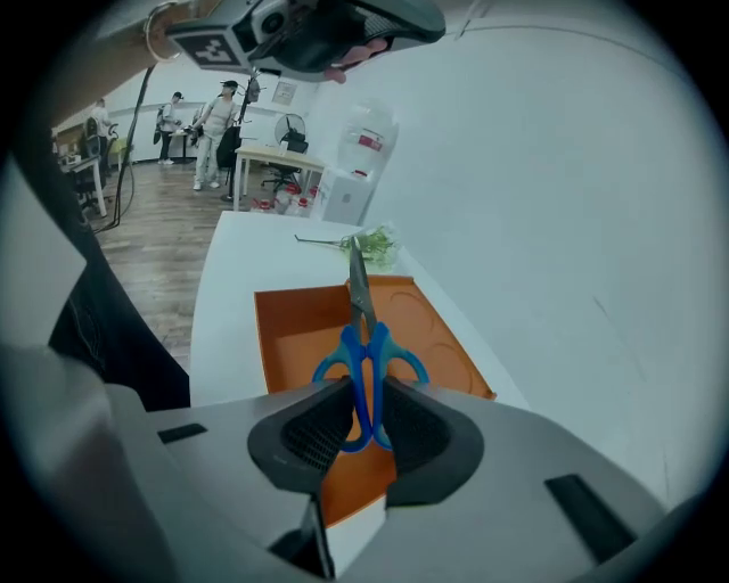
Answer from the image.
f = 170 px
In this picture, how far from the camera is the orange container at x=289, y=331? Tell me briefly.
The camera is separated from the orange container at x=289, y=331 by 9.3 inches.
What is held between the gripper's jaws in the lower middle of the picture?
A pair of scissors
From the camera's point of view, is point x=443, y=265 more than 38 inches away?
No.
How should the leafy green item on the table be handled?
Pick it up gently with a light grip so the leaves and stems aren't crushed.
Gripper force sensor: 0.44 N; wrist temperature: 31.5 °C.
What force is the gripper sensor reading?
The gripper force sensor reads 0.44 N.
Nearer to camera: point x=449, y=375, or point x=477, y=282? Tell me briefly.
Looking at point x=449, y=375 and point x=477, y=282, what sits nearer the lens is point x=449, y=375.
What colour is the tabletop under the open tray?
White
